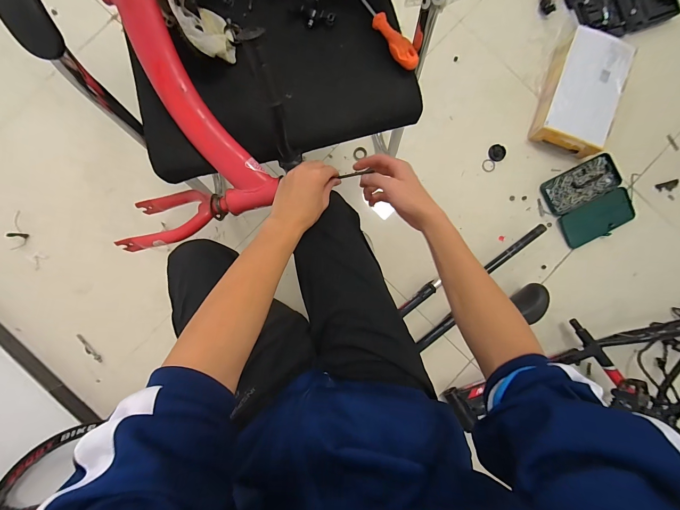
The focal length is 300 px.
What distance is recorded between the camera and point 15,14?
1.070ft

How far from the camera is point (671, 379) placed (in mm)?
909

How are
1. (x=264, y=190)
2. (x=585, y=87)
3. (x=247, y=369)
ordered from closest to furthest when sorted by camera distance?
(x=247, y=369)
(x=264, y=190)
(x=585, y=87)

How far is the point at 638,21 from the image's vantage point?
0.971 m

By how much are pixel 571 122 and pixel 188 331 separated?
1171 millimetres

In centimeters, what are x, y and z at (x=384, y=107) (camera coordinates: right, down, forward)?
(7.9, -26.1, 52.7)

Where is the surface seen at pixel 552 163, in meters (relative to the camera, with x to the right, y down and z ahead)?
(0.706, -0.302, 0.986)

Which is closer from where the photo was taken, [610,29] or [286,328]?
[286,328]

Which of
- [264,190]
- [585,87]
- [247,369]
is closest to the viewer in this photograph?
[247,369]

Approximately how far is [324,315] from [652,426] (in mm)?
364

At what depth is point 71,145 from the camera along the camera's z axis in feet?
2.935

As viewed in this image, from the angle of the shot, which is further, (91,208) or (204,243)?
(91,208)

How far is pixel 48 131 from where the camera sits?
34.94 inches

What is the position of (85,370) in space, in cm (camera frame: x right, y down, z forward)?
(-77.4, 35.2, 90.5)

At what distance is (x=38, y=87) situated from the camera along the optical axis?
853 mm

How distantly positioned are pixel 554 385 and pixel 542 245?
32.50 inches

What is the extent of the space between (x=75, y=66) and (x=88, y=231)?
73.1 cm

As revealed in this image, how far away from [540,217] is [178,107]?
1.052 metres

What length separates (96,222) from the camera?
941mm

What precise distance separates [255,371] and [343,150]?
28.79 inches

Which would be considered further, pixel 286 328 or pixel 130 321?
pixel 130 321

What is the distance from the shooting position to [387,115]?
20.84 inches

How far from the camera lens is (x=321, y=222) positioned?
47.4 cm
